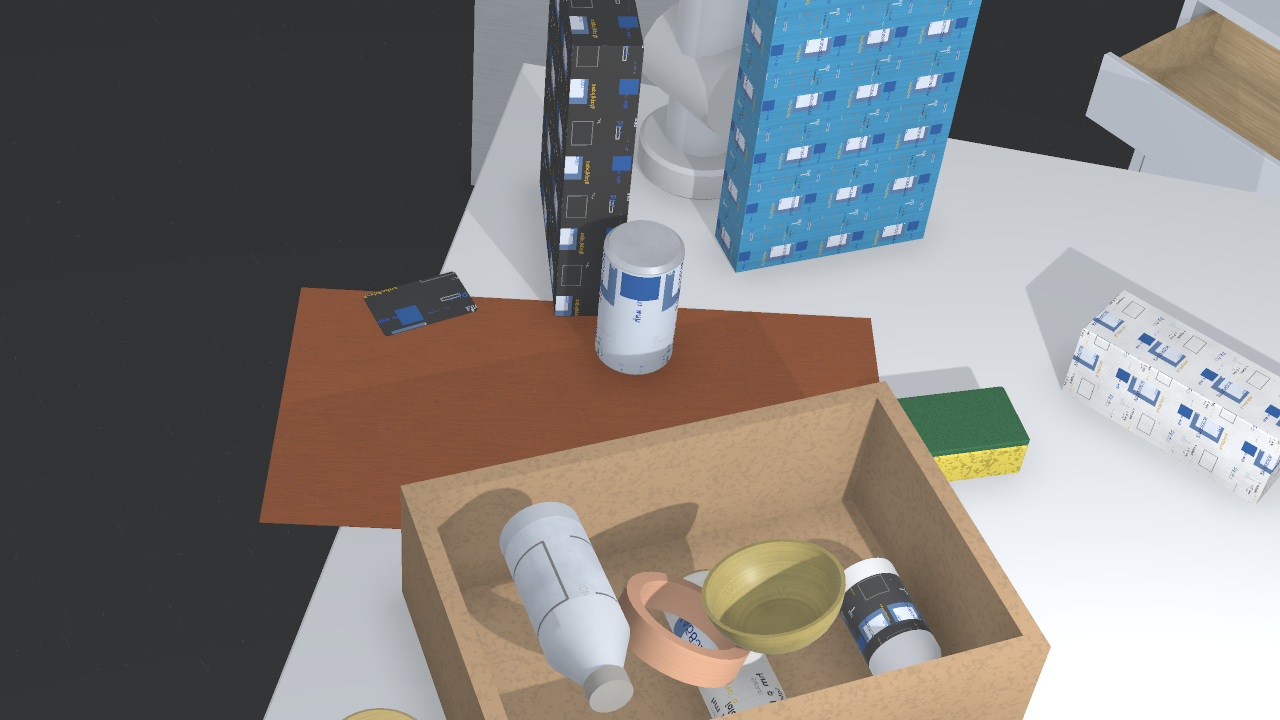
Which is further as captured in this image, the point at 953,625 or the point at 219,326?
the point at 219,326

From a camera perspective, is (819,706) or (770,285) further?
(770,285)

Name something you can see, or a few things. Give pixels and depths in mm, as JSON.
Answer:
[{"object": "bottle", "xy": [569, 601], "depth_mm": 1231}, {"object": "box", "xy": [587, 140], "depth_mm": 1492}]

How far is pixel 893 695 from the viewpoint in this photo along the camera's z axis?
1.235m

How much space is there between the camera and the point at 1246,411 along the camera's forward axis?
1506 millimetres

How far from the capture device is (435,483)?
1.323 m

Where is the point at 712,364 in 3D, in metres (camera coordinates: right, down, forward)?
(0.062, 0.004, 1.601)

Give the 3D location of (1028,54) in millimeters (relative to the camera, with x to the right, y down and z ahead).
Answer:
(717, -564, 3467)

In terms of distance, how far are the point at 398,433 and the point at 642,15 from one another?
1.402 m

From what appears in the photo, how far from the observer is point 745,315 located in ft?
5.405

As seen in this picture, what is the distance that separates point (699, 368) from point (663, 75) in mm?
285

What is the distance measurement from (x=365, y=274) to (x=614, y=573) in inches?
61.36

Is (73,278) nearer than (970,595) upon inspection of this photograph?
No

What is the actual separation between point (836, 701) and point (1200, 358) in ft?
1.698

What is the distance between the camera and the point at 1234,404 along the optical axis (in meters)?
1.510

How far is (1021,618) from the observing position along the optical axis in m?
1.280

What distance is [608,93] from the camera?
1.462 meters

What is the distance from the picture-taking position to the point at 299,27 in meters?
3.346
